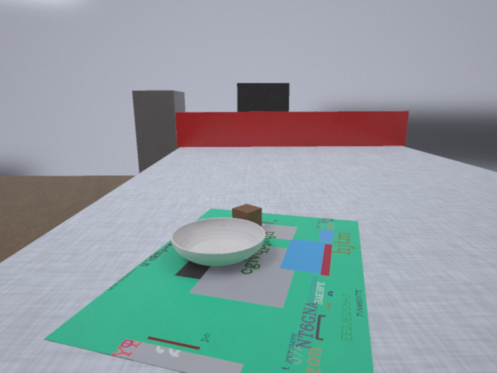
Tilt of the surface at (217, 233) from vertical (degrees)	51
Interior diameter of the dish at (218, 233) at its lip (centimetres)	10.9
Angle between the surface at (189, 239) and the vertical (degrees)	48
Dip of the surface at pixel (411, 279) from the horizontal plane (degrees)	0
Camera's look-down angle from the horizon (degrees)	14
